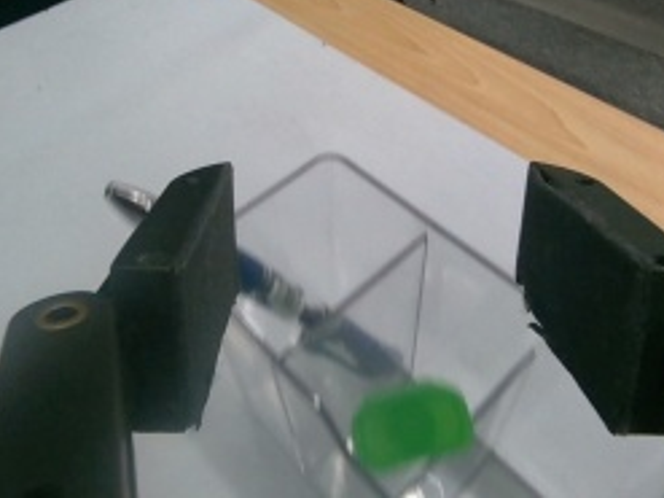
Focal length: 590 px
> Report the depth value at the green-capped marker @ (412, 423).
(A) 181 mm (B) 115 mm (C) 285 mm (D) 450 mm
B
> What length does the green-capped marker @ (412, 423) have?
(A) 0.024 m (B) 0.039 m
A
